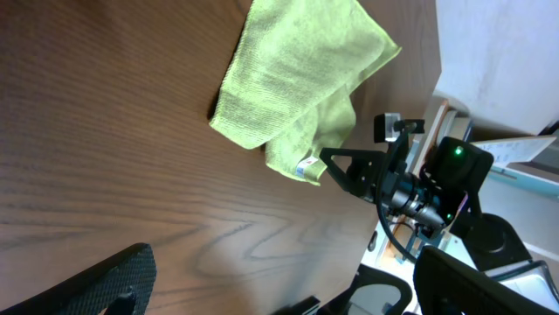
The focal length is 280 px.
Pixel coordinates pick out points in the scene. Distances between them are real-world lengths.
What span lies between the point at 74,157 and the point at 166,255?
13.0 cm

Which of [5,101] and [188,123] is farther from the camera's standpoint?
[188,123]

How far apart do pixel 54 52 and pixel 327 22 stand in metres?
0.27

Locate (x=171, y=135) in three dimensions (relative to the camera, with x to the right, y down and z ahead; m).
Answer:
(-0.087, -0.018, 0.223)

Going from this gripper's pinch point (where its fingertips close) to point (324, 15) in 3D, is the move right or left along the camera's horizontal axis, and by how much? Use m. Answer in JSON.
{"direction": "right", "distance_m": 0.050}

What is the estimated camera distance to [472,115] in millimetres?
1284

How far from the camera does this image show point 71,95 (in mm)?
161

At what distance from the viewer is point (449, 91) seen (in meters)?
1.12

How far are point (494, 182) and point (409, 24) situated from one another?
9.227 ft

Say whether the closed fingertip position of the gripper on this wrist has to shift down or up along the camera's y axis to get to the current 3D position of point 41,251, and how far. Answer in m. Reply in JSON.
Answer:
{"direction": "down", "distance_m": 0.026}

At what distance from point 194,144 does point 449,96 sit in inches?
48.76

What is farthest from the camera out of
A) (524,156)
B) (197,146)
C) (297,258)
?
(524,156)

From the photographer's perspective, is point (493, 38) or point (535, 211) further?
point (535, 211)

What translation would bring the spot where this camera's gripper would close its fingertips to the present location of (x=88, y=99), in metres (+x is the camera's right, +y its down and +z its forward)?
(-0.115, -0.069, 0.073)

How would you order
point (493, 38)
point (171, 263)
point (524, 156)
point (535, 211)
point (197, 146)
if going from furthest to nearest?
1. point (535, 211)
2. point (524, 156)
3. point (493, 38)
4. point (171, 263)
5. point (197, 146)

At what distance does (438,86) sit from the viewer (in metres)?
1.11

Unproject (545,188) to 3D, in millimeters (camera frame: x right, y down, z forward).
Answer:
(2232, 259, 2376)

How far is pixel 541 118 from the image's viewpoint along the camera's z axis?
106.1cm

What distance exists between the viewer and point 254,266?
1.329 ft

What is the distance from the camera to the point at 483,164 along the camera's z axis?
1.155ft

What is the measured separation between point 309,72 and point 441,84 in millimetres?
981

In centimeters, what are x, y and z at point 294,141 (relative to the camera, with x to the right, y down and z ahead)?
(1.6, -2.0, 34.9)

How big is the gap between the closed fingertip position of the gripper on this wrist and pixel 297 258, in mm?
452

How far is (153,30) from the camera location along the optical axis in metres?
0.18

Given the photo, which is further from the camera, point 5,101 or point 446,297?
point 5,101

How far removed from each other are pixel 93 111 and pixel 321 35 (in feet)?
0.83

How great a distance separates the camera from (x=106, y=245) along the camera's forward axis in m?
0.21
